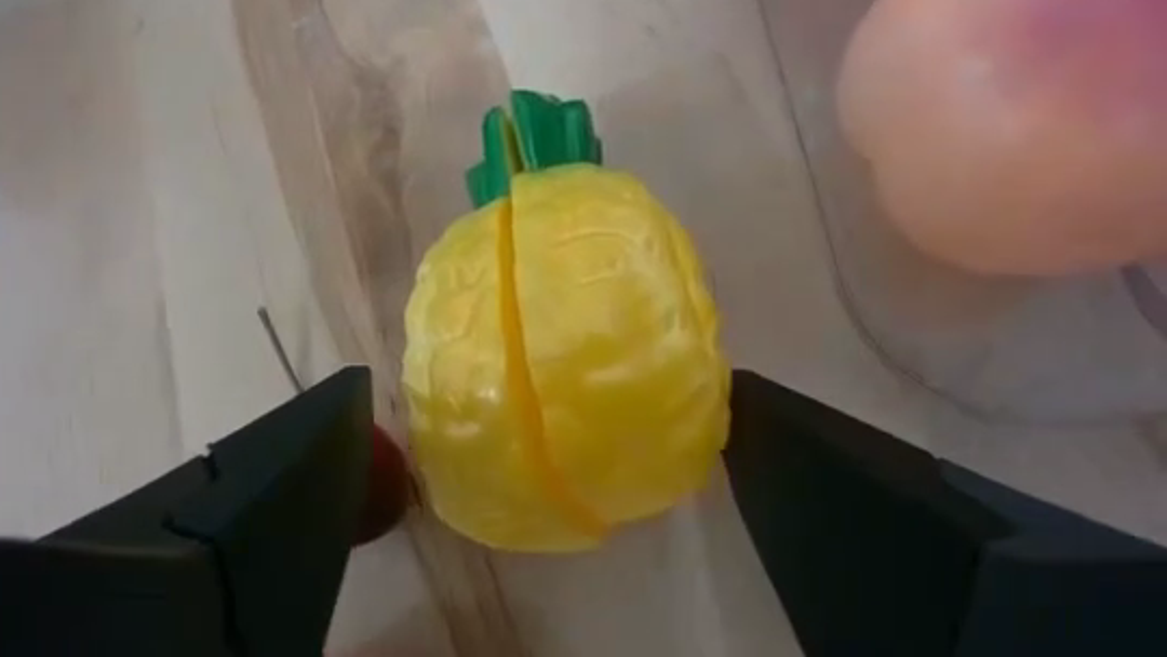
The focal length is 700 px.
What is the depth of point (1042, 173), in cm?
8.5
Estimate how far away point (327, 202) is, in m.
0.155
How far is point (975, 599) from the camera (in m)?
0.058
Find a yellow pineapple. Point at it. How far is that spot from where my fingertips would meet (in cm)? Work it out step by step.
Where the fingertips would meet: pixel (548, 397), depth ≈ 11.0 cm
Yellow pineapple: pixel (567, 387), depth ≈ 8.8 cm
Forward = object depth - fingertip depth = 8.8 - 11.0 = -2.2 cm
Right of the fingertips ≈ 0.0 cm
Down from the fingertips ≈ -0.5 cm
Straight-line distance = sqrt(forward^2 + right^2 + down^2) = sqrt((-2.2)^2 + 0.0^2 + (-0.5)^2) = 2.3 cm
